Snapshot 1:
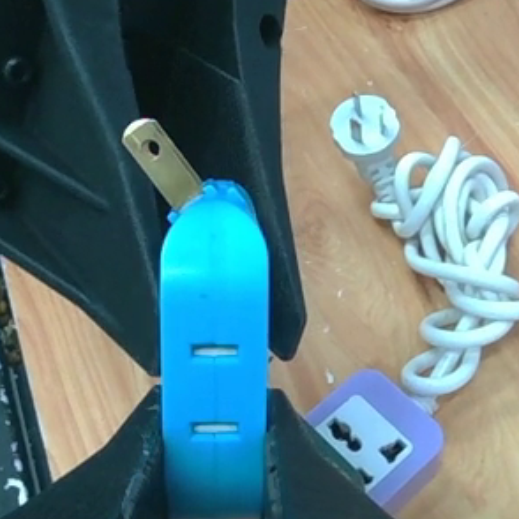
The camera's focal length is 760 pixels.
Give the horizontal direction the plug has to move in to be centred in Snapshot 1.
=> left
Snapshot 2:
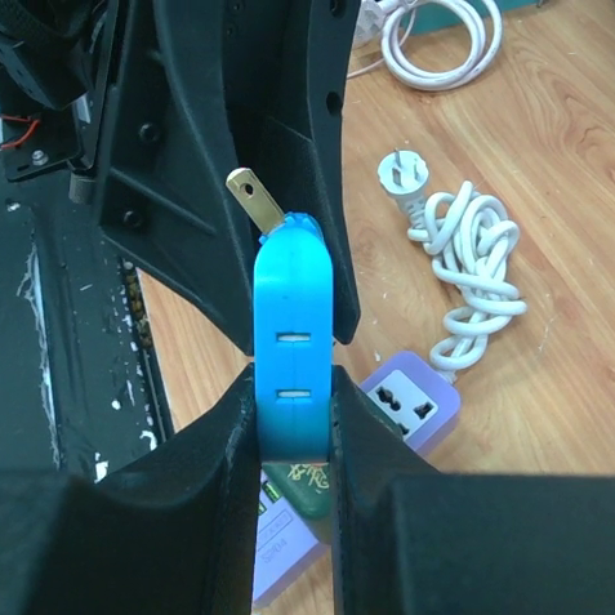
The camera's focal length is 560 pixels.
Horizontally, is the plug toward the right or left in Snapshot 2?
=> right
